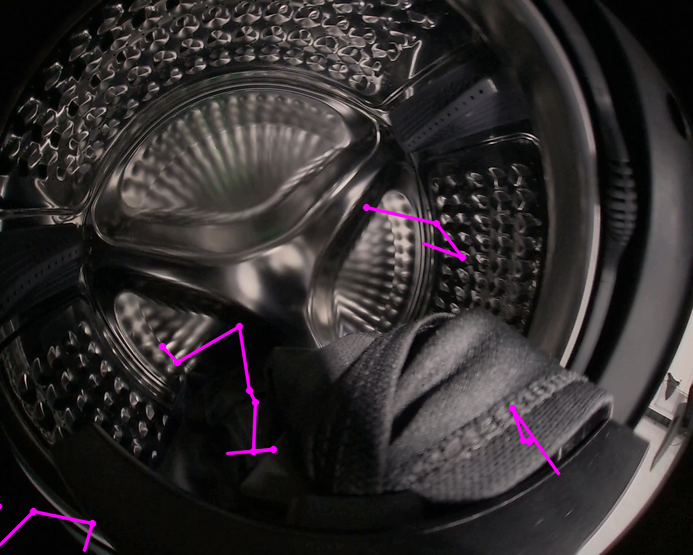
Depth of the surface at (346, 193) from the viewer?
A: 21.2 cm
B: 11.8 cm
A
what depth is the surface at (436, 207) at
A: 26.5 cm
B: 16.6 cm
A
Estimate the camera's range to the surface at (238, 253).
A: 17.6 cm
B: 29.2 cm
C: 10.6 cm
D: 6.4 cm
A
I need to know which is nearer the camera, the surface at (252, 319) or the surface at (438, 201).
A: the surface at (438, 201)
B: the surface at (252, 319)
B
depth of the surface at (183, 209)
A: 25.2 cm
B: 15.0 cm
B
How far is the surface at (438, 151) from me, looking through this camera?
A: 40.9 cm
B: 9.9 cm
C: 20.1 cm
C
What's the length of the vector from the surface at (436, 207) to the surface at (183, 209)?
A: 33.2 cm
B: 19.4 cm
A
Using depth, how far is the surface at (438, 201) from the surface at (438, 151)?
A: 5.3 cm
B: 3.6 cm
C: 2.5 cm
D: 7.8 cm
D
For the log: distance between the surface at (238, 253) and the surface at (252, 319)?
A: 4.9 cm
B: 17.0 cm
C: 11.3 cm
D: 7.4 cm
D
